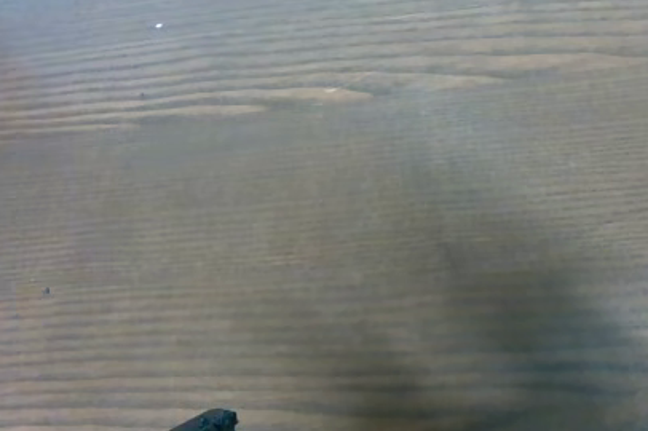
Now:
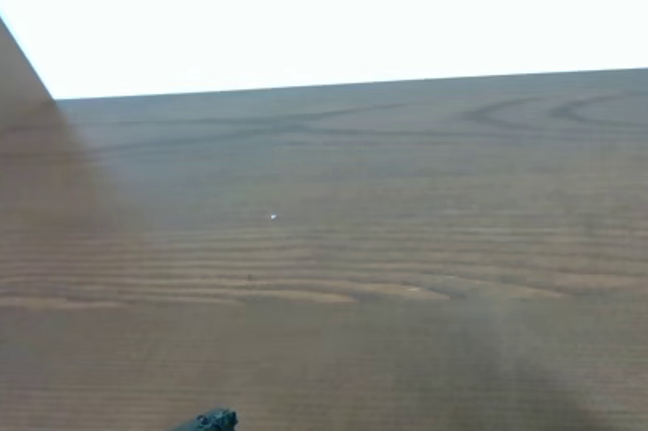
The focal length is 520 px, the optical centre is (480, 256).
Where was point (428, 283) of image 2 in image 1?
[346, 82]
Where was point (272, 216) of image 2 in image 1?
[158, 25]
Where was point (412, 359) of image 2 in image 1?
[335, 164]
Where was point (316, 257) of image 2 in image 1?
[217, 67]
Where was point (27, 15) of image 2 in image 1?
out of view
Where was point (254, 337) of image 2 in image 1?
[158, 160]
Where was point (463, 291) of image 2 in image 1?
[386, 86]
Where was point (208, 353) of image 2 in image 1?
[109, 182]
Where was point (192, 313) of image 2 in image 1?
[83, 142]
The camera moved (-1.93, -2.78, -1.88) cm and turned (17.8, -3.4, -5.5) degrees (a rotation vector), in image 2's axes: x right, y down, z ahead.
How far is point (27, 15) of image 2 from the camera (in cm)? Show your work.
Same point in image 1: out of view, so can't triangulate
Depth by eye ≈ 56.3 cm
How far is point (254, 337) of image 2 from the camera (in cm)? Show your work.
Same point in image 1: (158, 160)
Lens distortion: small
With the camera's turn undone = (158, 160) rotated by (-17.8, 3.4, 5.5) degrees = (207, 296)
Shift in x = 207 − 254 = -47 px
Pixels from centre = 207 − 480 = -273 px
Depth = (focal length × move right − pixels from centre × move ahead) / shift = (520 × (-1.93) − (-273) × (-1.88)) / (-47) = (-1003.6 − 513.24) / (-47) = -1516.84 / (-47) = 32.3 cm
